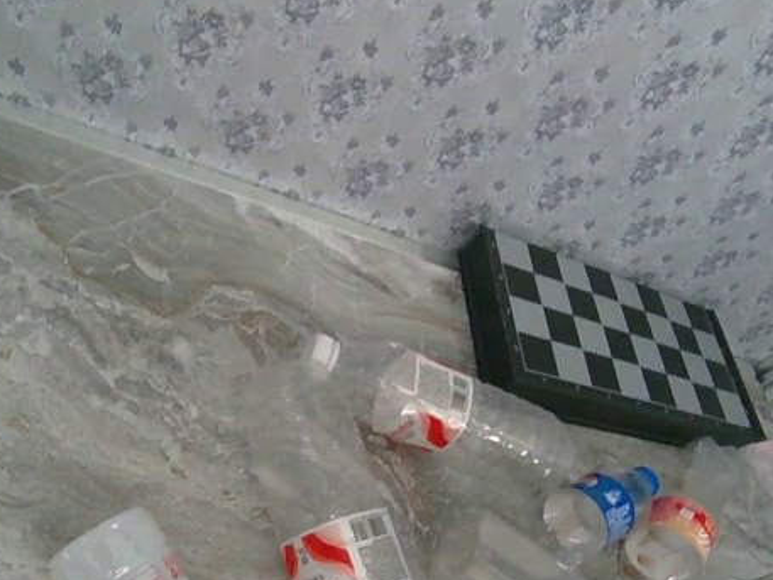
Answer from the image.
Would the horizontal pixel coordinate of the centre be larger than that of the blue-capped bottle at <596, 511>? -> no
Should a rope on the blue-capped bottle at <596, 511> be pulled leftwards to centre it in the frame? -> yes
